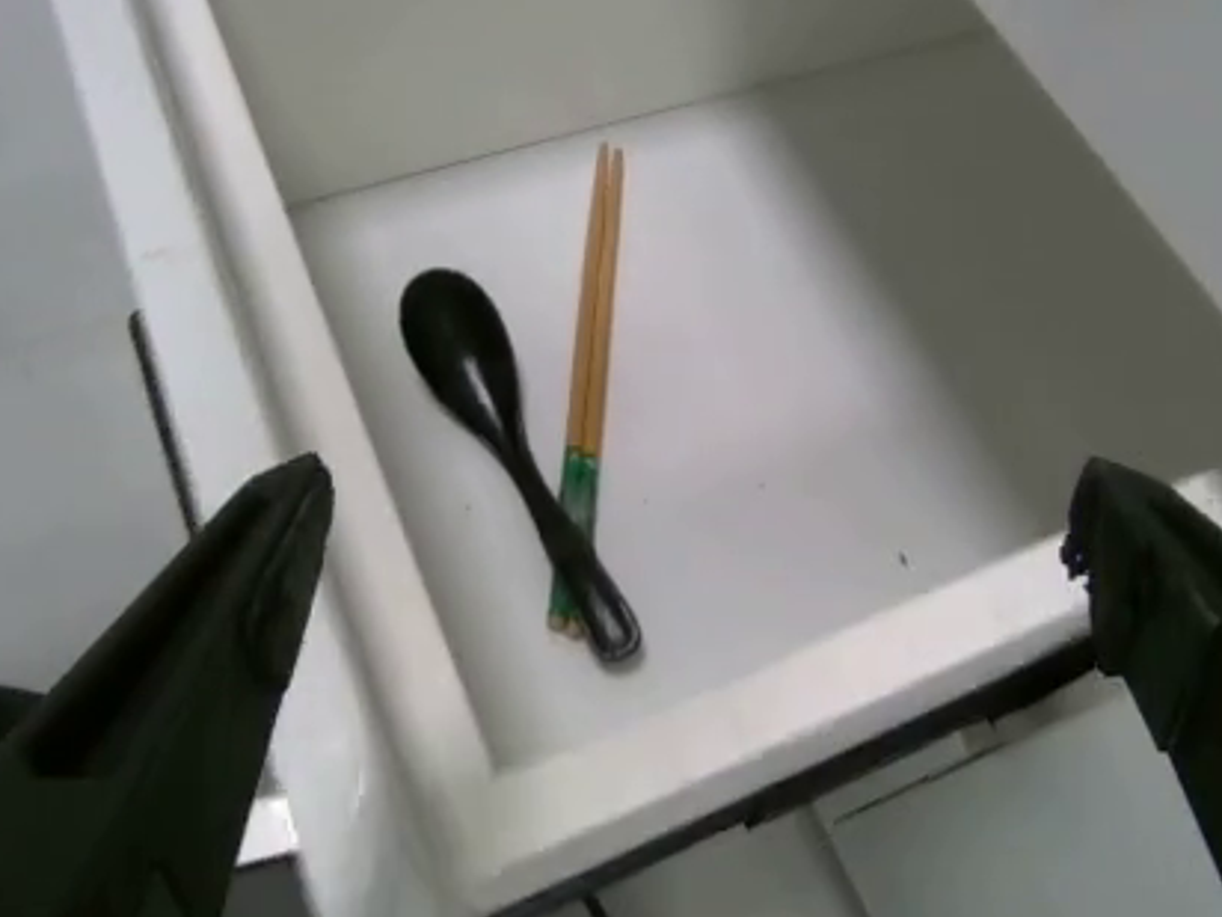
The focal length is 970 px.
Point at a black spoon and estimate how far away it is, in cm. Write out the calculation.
Pixel: (449, 316)
Edge pixels: (426, 271), (600, 661)
Apparent span = sqrt((600 - 426)^2 + (661 - 271)^2) = 427 px
Actual span: about 16.7 cm
Distance = focal length * actual span / apparent span = 970 * 16.7 / 427 = 37.9 cm
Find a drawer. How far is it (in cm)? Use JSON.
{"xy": [917, 319], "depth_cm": 42.5}
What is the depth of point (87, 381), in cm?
78.7
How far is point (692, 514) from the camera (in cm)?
38.0
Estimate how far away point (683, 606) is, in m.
0.364
